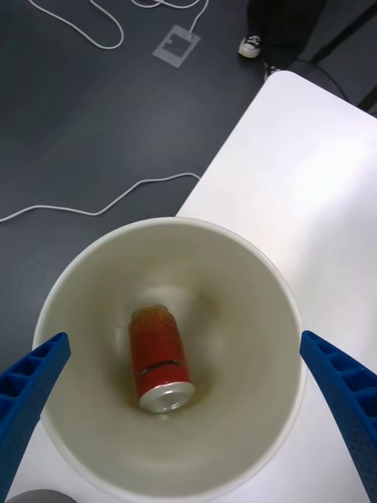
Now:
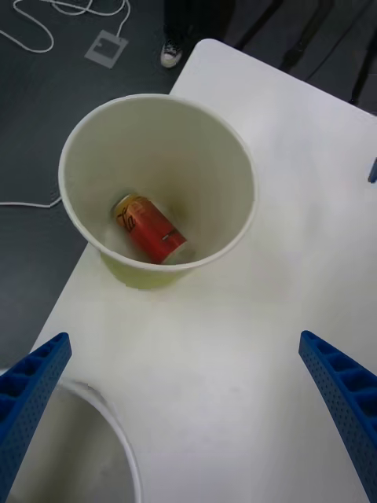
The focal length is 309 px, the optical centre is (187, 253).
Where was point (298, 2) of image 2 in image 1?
out of view
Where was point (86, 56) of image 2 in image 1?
[154, 53]
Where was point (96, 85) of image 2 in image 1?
[160, 86]
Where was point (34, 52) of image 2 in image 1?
[102, 48]
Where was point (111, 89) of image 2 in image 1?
[175, 91]
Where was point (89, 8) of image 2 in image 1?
[164, 0]
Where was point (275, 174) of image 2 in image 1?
[342, 256]
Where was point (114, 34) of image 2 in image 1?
[187, 29]
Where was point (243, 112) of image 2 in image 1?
[315, 169]
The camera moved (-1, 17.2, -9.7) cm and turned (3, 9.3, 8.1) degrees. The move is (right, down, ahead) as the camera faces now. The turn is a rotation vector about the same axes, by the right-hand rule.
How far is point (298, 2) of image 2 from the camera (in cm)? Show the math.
In image 1: out of view, so can't triangulate
Depth ≈ 198.5 cm
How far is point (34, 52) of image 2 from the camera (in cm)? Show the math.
In image 1: (102, 48)
Lens distortion: small
With the camera's turn undone = (102, 48) rotated by (-3, -9.3, -8.1) degrees = (20, 76)
Disparity in y = 76 − 52 = 24 px
Pixels from centre = 76 − 253 = -177 px
Depth = (focal length × move down − pixels from centre × move ahead) ÷ disparity = (309 × 17.2 − (-177) × (-9.7)) ÷ 24 = (5314.8 − 1716.9) ÷ 24 = 3597.9 ÷ 24 = 149.9 cm
